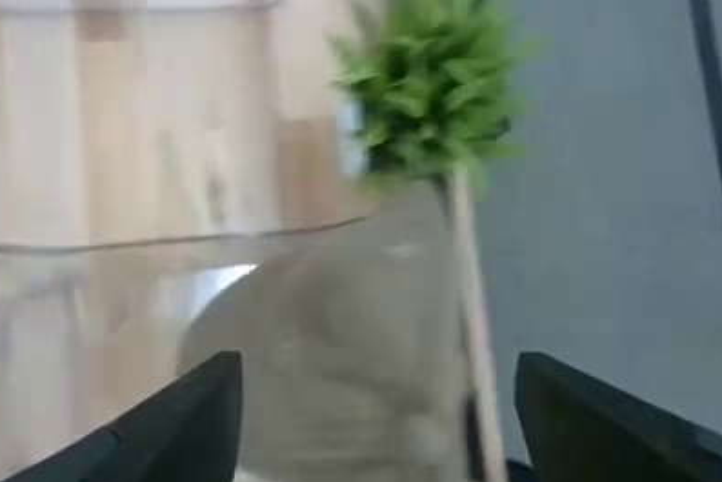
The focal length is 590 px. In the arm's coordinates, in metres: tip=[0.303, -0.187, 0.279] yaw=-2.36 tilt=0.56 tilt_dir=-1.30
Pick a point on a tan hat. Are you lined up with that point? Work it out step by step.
Tan hat: at (377, 466)
Going straight down, the gripper lands at: (209, 350)
Gap right in the image ≈ 0.035 m
Gap up in the image ≈ -0.037 m
Image right, in the arm's axes = (cos(yaw), sin(yaw)) = (cos(-2.36), sin(-2.36)) = (-0.710, -0.704)
Image up, in the arm's axes = (-sin(yaw), cos(yaw)) = (0.704, -0.710)
Move = gap right * image right + gap up * image up = 0.035 * (-0.710, -0.704) + (-0.037) * (0.704, -0.710) = (-0.051, 0.002) m
Goal = tip + move = (0.303, -0.187) + (-0.051, 0.002) = (0.252, -0.185) m
Length of the move = sqrt((-0.051)^2 + 0.002^2) = 0.051 m
Lined up (within 0.02 m)? 0.051 >= 0.02, so no
